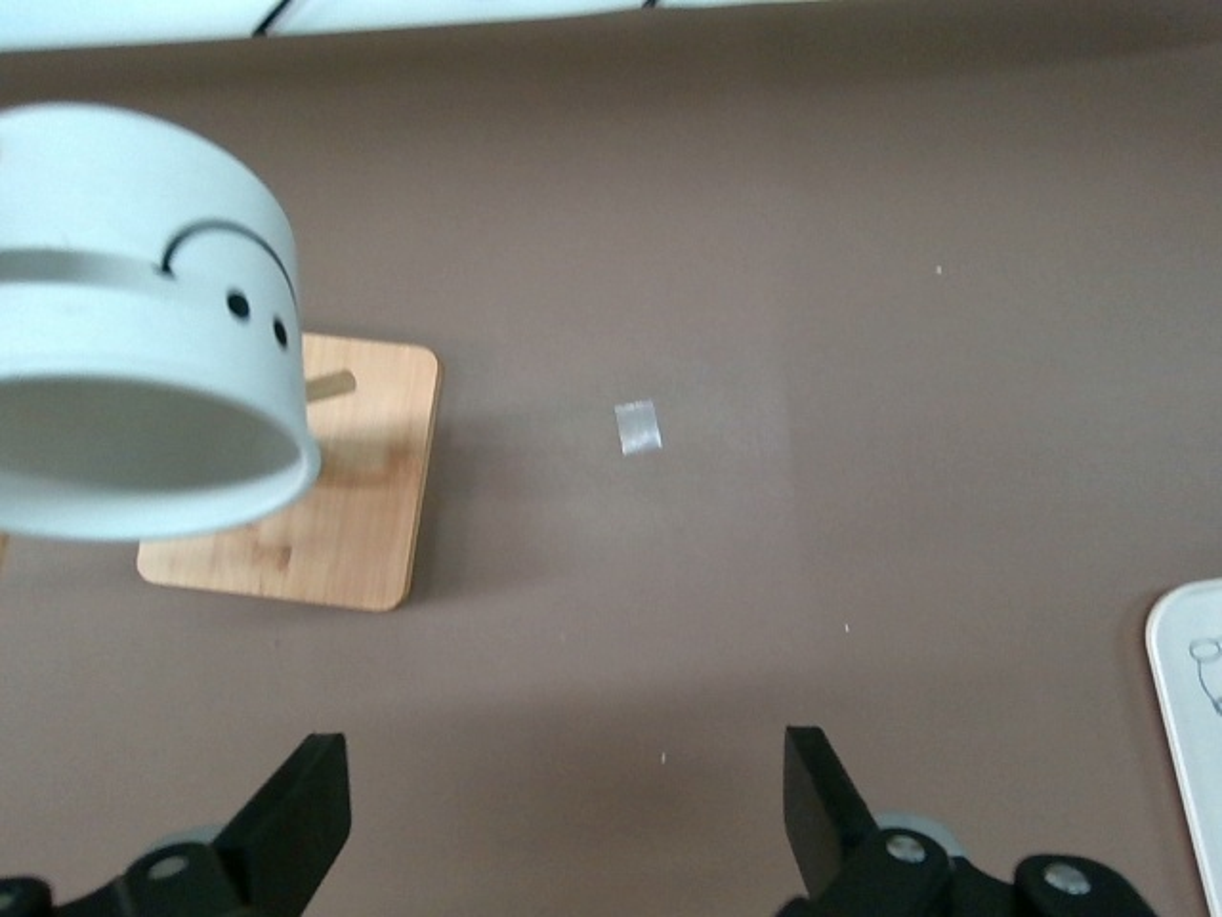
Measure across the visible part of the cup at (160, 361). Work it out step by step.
Physical size ~ 12.0 cm
Edge pixels: (160, 121), (160, 537)
Size in the image = 537 - 121 = 416 px
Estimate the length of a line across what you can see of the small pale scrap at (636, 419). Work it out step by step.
Physical size ~ 3.2 cm
Edge pixels: (633, 401), (642, 452)
Size in the image = sqrt((642 - 633)**2 + (452 - 401)**2) = 52 px
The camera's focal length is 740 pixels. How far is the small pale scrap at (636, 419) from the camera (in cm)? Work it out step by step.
Distance from the camera = focal length * physical size / size in the image = 740 * 3.2 / 52 = 45.5 cm
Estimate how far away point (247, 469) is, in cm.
22.8
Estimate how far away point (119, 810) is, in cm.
42.7
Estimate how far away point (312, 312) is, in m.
0.466
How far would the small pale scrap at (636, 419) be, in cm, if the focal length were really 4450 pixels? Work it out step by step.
Distance from the camera = focal length * physical size / size in the image = 4450 * 3.2 / 52 = 273.8 cm
